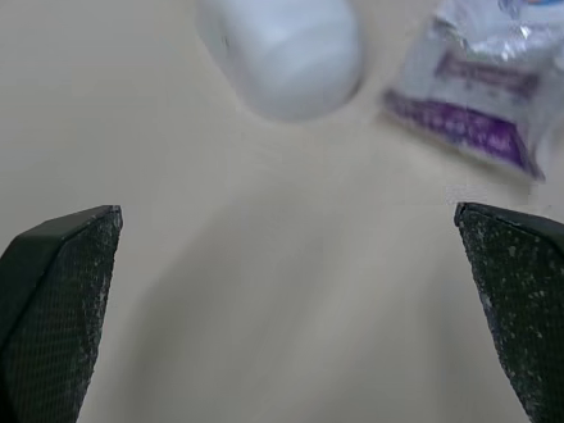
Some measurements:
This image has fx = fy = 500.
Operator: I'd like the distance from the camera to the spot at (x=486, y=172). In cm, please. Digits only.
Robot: 15.2
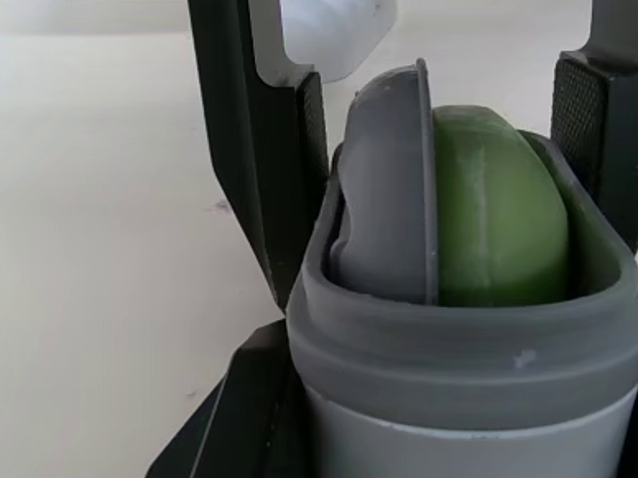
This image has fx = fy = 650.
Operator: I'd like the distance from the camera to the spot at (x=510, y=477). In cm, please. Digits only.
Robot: 6.3
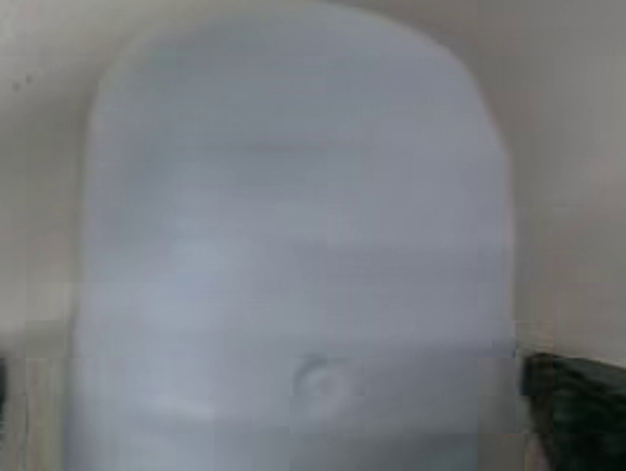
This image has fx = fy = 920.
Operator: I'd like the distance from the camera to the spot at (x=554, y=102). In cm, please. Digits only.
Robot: 11.0
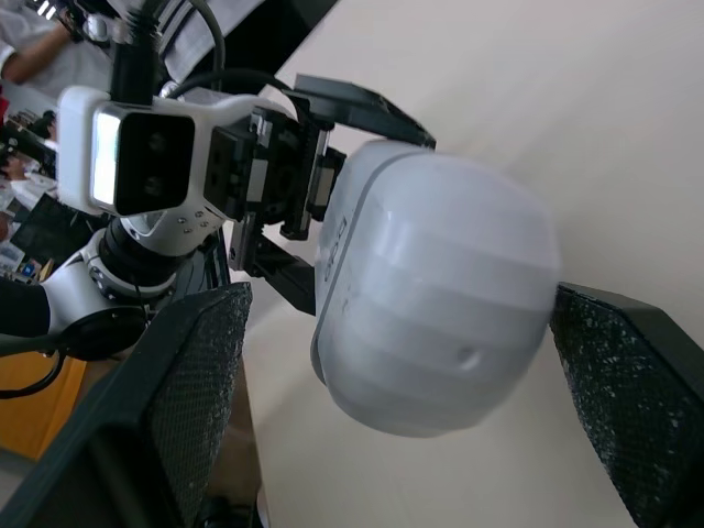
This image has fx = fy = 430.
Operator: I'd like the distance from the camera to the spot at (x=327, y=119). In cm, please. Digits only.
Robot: 17.2
